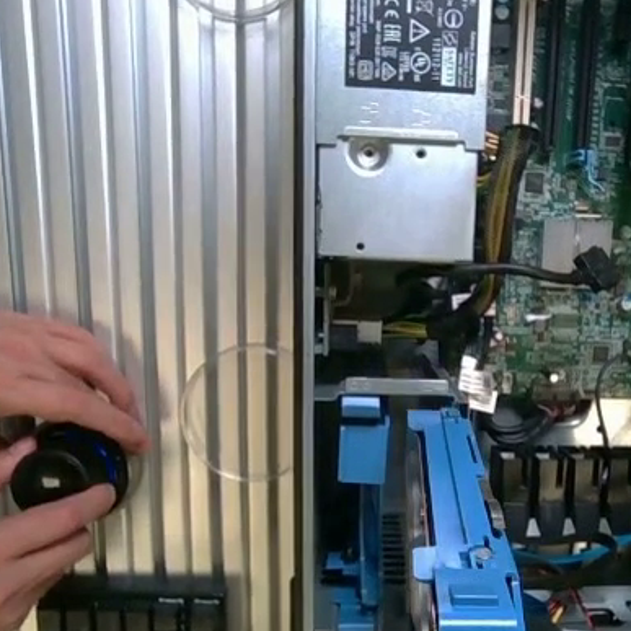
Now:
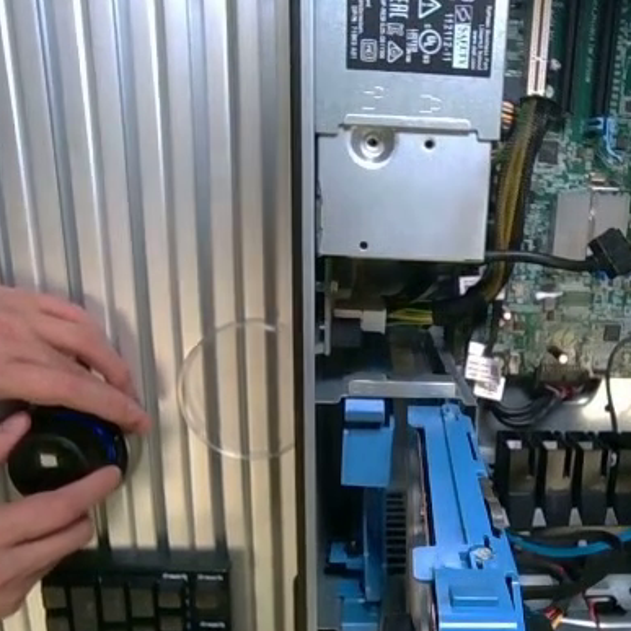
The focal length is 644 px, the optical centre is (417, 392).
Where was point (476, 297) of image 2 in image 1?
[468, 312]
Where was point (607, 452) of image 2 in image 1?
[598, 461]
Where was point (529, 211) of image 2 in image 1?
[517, 236]
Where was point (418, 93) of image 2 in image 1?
[410, 108]
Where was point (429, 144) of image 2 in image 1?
[421, 154]
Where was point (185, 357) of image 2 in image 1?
[187, 380]
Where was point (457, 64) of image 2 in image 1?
[445, 82]
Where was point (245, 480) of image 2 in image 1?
[243, 503]
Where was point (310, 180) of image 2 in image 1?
[311, 185]
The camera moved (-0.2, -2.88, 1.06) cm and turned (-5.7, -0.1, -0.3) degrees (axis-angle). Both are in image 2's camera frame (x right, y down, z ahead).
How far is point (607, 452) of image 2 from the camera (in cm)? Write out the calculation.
In image 1: (598, 461)
Lens distortion: small
Corrected for the turn = (598, 461) rotated by (5.7, 0.1, 0.3) degrees = (598, 398)
Disparity in y = 398 - 452 = -54 px
Pixels from centre = 398 - 392 = 6 px
Depth = (focal length * move down - pixels from centre * move ahead) / disparity = (644 * (-2.88) - 6 * 1.06) / (-54) = (-1854.72 - 6.36) / (-54) = -1861.08 / (-54) = 34.5 cm
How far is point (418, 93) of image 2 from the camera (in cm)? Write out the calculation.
In image 1: (410, 108)
Lens distortion: small
Corrected for the turn = (410, 108) rotated by (5.7, 0.1, 0.3) degrees = (413, 28)
Disparity in y = 28 - 93 = -65 px
Pixels from centre = 28 - 392 = -364 px
Depth = (focal length * move down - pixels from centre * move ahead) / disparity = (644 * (-2.88) - (-364) * 1.06) / (-65) = (-1854.72 - (-385.84)) / (-65) = -1468.88 / (-65) = 22.6 cm
